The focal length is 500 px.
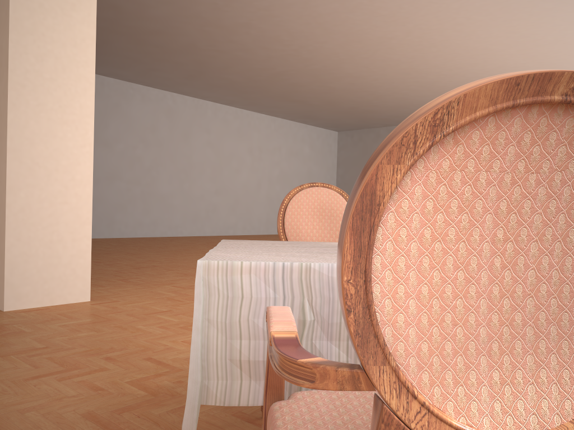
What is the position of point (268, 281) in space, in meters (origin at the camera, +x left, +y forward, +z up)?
(0.04, 1.05, -0.13)

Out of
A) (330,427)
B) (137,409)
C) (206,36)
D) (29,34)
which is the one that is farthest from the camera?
(206,36)

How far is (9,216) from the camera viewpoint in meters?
3.63

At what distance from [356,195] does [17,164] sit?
12.4 ft

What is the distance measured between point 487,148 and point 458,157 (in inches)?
1.2

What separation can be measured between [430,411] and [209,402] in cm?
64

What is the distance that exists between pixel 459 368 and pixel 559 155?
0.24 metres

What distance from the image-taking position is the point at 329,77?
11.8m

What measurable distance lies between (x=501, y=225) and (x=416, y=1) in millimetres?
7885

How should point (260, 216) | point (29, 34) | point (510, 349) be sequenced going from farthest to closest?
point (260, 216) → point (29, 34) → point (510, 349)

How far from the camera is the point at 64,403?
1.97m

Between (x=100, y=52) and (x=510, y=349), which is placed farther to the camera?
(x=100, y=52)

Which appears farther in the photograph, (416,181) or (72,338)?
(72,338)

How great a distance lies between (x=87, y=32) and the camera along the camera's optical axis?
402cm

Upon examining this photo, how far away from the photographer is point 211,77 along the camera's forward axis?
12.1m

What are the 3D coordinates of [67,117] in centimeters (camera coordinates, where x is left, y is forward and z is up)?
(173, 392, 82)

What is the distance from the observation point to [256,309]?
41.2 inches

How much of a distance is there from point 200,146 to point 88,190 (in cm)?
1067

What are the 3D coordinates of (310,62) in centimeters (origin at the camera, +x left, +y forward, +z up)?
(-50, 1063, 340)

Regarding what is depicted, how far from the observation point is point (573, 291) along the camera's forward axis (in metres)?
0.54

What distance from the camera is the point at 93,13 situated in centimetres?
405

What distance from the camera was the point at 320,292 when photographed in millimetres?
1057

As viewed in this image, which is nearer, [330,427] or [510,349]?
[510,349]
